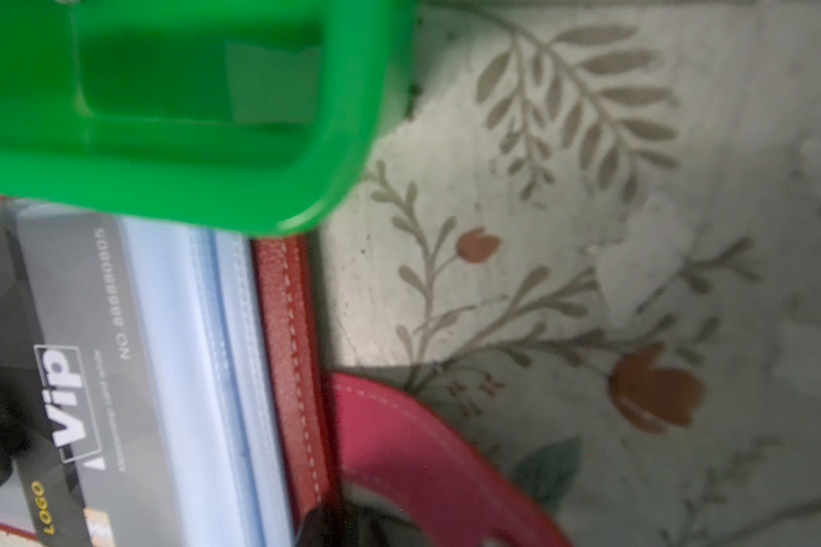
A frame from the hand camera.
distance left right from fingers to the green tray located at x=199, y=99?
3 cm left

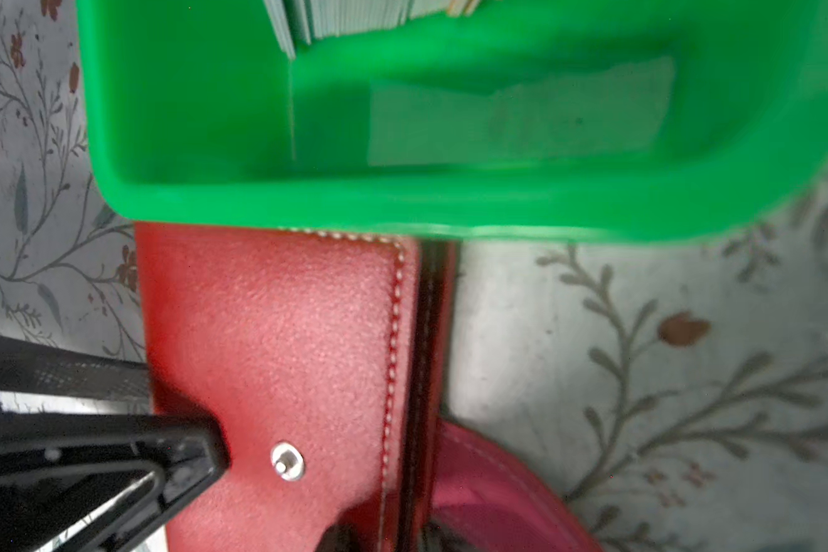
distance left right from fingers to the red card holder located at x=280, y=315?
2 cm left

